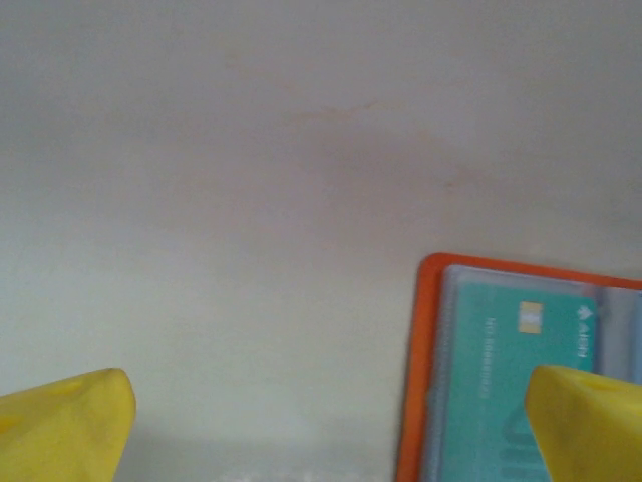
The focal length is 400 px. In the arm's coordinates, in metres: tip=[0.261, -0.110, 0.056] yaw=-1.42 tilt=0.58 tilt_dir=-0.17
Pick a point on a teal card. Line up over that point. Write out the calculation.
Teal card: at (509, 330)
Spot straight below the gripper: (303, 354)
Gap right in the picture ≈ 0.074 m
Gap up in the picture ≈ 0.006 m
Picture right, in the arm's axes = (cos(yaw), sin(yaw)) = (cos(-1.42), sin(-1.42)) = (0.150, -0.989)
Picture up, in the arm's axes = (-sin(yaw), cos(yaw)) = (0.989, 0.150)
Move = gap right × picture right + gap up × picture up = 0.074 × (0.150, -0.989) + 0.006 × (0.989, 0.150) = (0.017, -0.072) m
Target = tip + move = (0.261, -0.110) + (0.017, -0.072) = (0.278, -0.182) m
Distance to move = √(0.017² + (-0.072)²) = 0.074 m
Lined up to begin with (within 0.02 m)? 0.074 ≥ 0.02, so no
